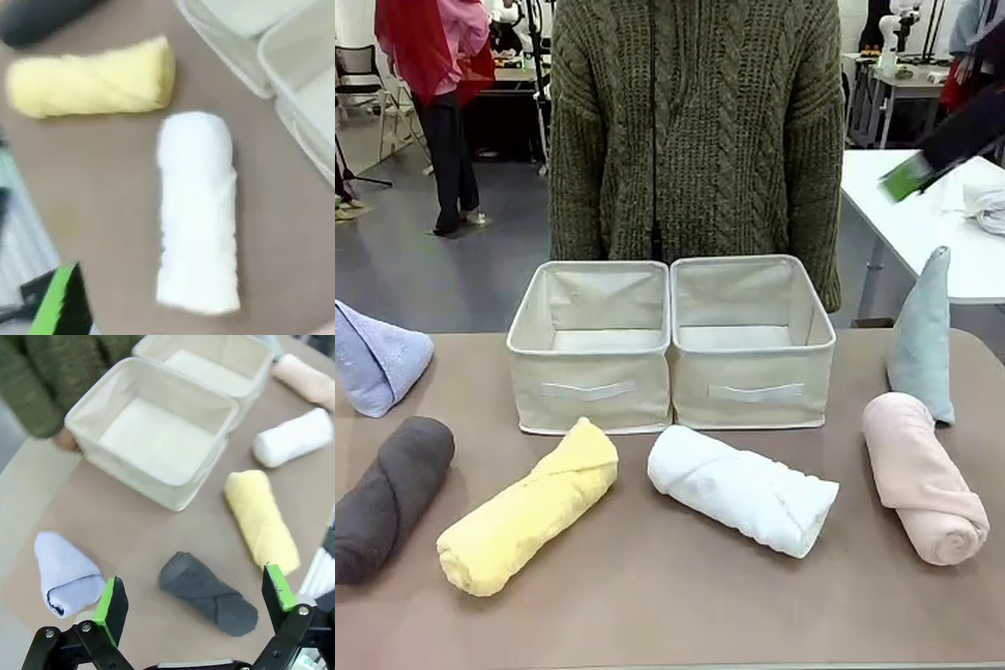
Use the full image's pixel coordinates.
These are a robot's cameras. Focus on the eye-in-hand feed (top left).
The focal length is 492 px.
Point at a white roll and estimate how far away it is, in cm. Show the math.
Pixel: (197, 212)
Edge pixels: (197, 111), (197, 313)
Apparent size = 313 − 111 = 202 px
Actual size ≈ 21.2 cm
Depth = focal length × actual size ÷ apparent size = 492 × 21.2 ÷ 202 = 51.6 cm
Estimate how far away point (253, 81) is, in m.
0.59
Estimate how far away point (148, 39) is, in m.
0.67
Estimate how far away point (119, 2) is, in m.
0.71
